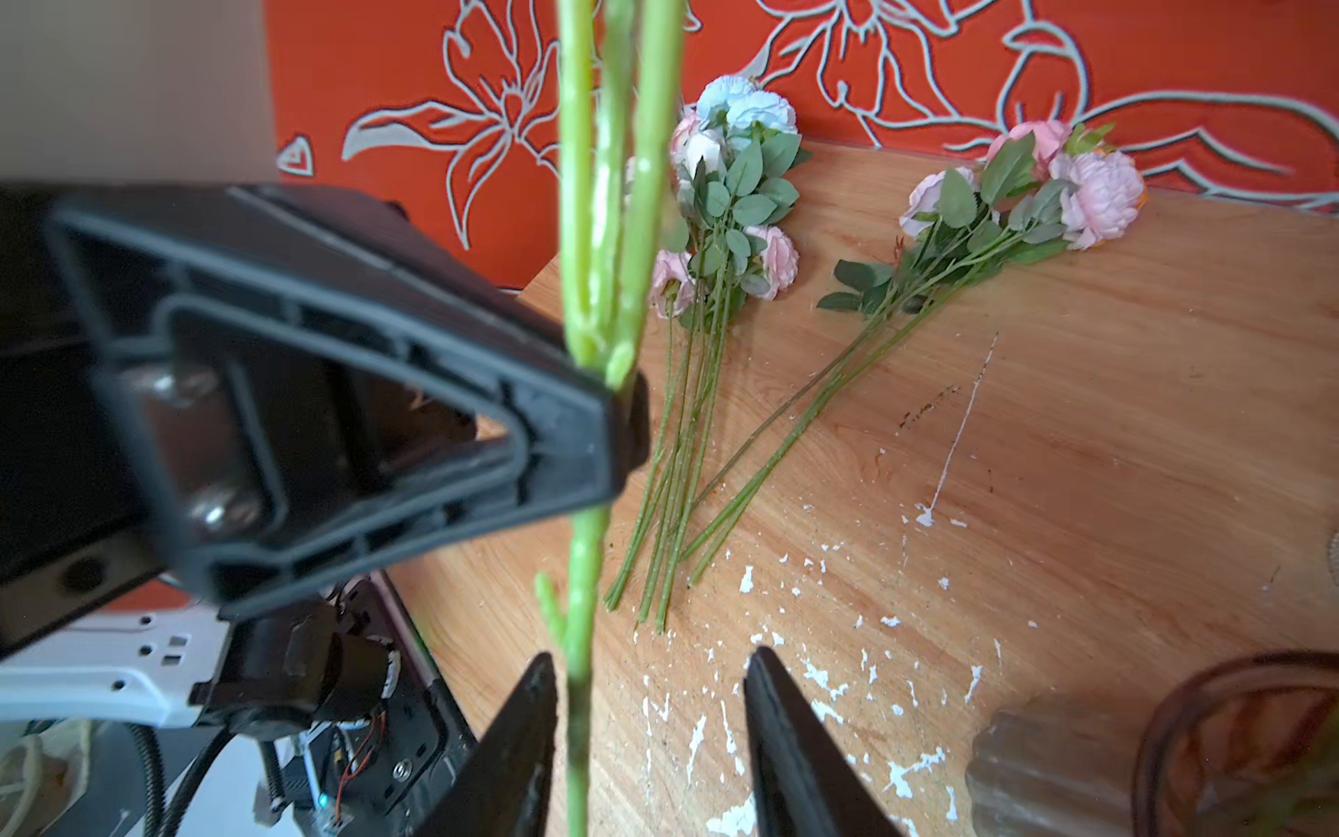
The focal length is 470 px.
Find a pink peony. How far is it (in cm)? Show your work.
Position in the image: (1099, 207)
Endpoints: (1091, 152), (1110, 238)
Apparent size = sqrt((1110 - 1091)^2 + (238 - 152)^2) = 88 px
Physical size: about 6.2 cm
Depth = focal length * physical size / apparent size = 470 * 6.2 / 88 = 33.1 cm
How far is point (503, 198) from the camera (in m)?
0.664
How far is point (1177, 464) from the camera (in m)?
0.314
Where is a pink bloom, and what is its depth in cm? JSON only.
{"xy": [778, 254], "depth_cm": 47.3}
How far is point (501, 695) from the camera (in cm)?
39.2
